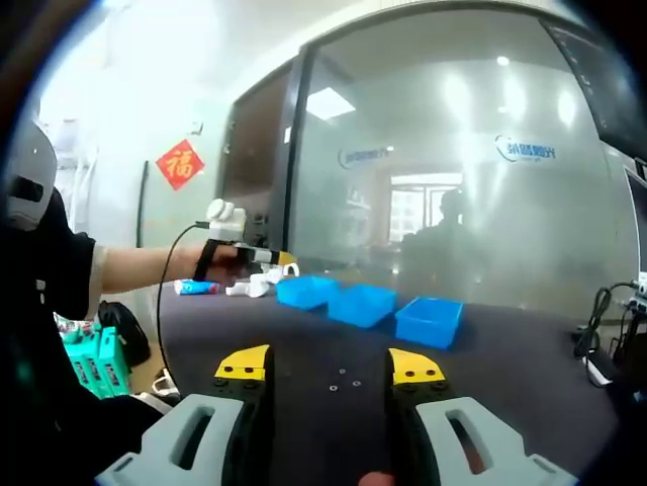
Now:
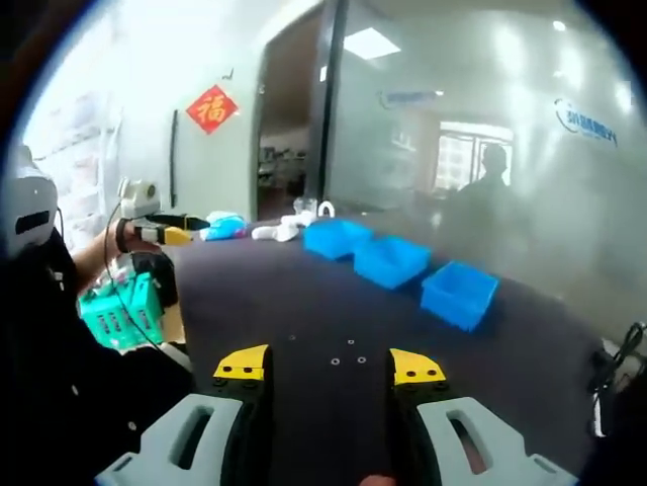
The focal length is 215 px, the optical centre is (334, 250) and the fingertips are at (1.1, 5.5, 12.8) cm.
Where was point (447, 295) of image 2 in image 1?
[420, 320]
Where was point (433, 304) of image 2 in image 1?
[407, 332]
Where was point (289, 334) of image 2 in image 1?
[284, 371]
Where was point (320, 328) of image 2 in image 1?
[311, 364]
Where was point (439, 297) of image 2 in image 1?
[413, 323]
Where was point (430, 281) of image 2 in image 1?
[402, 313]
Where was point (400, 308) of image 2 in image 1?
[379, 342]
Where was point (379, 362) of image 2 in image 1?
[375, 372]
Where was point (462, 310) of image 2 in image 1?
[436, 330]
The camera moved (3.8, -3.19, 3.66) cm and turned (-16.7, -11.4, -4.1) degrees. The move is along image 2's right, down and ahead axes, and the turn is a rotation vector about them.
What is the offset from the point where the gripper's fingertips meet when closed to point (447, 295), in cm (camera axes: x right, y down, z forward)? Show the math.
Same point in image 1: (420, 320)
Lens distortion: too large to triangulate
Depth by eye ≈ 30.6 cm
Right of the camera ≈ 18.2 cm
Down from the camera ≈ 7.2 cm
From the fingertips = (right, down, depth) - fingertips = (18.2, 7.2, 30.6) - (1.1, 5.5, 12.8) = (17.1, 1.7, 17.8) cm
Would the fingertips close on that exact spot? no
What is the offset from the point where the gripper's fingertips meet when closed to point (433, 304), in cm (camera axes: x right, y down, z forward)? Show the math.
Same point in image 1: (407, 332)
Lens distortion: too large to triangulate
Depth by eye ≈ 33.1 cm
Right of the camera ≈ 16.9 cm
Down from the camera ≈ 9.2 cm
From the fingertips = (right, down, depth) - fingertips = (16.9, 9.2, 33.1) - (1.1, 5.5, 12.8) = (15.8, 3.7, 20.3) cm
Would the fingertips close on that exact spot? no
